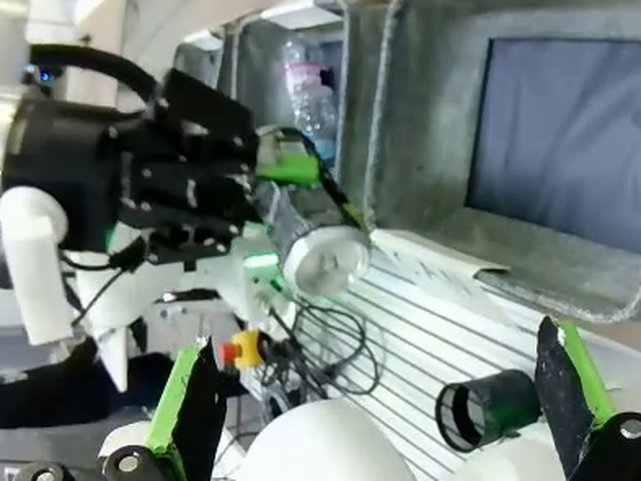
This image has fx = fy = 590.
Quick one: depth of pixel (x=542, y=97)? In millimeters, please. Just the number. 466
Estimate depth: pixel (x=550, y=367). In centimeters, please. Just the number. 12.9
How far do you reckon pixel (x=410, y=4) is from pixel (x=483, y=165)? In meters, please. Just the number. 0.161
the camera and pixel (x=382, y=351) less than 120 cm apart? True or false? True
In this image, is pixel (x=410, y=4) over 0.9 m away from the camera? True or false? False
